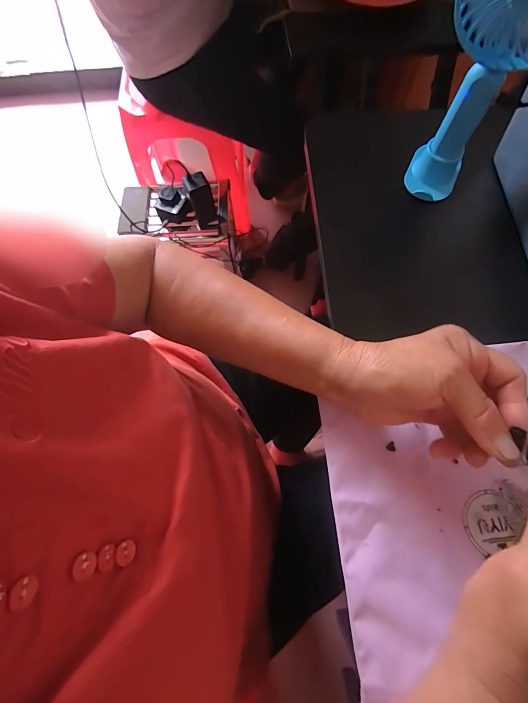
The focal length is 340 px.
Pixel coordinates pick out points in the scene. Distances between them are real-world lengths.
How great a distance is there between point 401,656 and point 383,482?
10.9 centimetres

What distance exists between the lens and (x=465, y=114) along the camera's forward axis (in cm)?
30.3

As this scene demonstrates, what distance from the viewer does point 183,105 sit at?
767 millimetres

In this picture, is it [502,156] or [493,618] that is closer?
[493,618]

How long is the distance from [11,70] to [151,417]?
1990 millimetres

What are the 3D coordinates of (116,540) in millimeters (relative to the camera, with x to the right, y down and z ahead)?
(-81, 102, 195)

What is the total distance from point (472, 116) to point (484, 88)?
28mm

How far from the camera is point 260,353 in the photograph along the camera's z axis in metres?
0.28

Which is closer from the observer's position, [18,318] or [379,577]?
[18,318]

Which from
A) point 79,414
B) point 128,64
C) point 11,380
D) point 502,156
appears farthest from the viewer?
point 128,64

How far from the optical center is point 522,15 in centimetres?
24.0

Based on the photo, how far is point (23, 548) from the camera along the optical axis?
0.507ft

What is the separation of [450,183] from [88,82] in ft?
5.79

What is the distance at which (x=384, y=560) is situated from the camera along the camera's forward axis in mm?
268

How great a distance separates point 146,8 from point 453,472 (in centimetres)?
91.7

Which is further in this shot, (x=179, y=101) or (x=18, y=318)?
(x=179, y=101)

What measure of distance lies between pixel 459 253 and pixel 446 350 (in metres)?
0.30

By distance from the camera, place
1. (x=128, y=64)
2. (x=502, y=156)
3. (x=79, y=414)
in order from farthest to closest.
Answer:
(x=128, y=64) > (x=502, y=156) > (x=79, y=414)

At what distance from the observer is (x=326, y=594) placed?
0.45 metres

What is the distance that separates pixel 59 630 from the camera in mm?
164

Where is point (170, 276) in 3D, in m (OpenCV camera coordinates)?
(-0.083, -0.068, 0.296)

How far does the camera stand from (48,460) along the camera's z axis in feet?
0.54

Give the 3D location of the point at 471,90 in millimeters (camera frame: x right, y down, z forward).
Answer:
(184, -234, 282)
